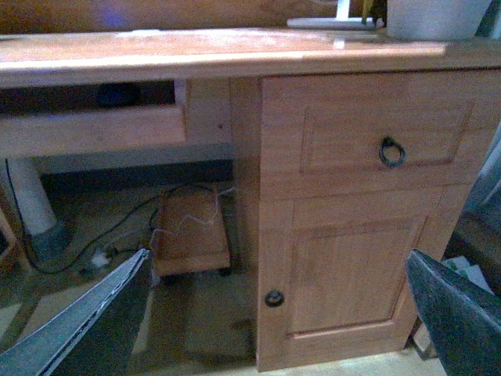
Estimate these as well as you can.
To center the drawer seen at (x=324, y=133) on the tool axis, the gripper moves 0.10 m to the right and 0.09 m down.
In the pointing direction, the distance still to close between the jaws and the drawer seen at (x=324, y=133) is 0.37 m.
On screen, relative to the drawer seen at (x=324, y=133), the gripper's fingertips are lower.
